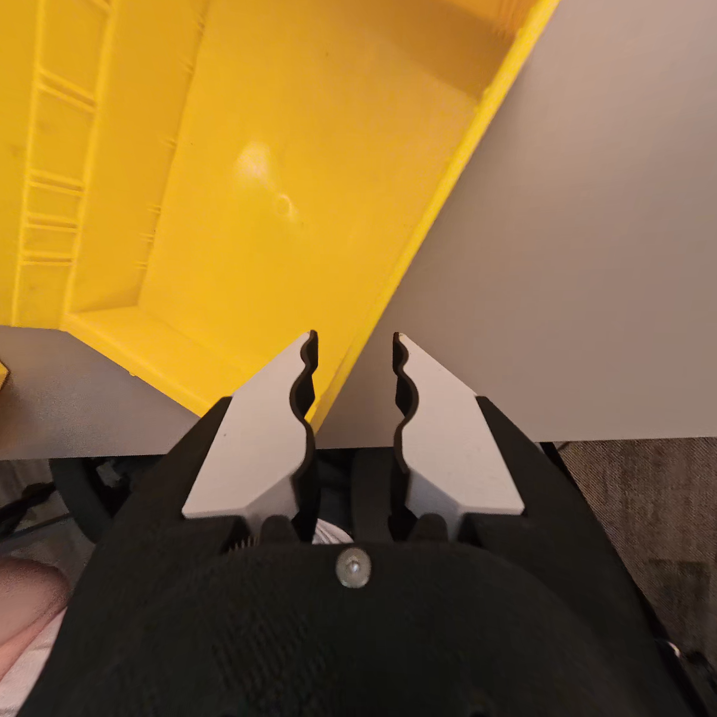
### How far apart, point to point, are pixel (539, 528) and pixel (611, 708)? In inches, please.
1 inch

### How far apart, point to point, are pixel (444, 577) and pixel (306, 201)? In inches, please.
8 inches

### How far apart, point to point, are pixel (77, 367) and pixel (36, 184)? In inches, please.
8 inches

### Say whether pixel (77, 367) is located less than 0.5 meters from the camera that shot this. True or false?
true

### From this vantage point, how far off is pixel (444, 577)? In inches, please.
2 inches

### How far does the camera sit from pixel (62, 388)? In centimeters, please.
31 centimeters

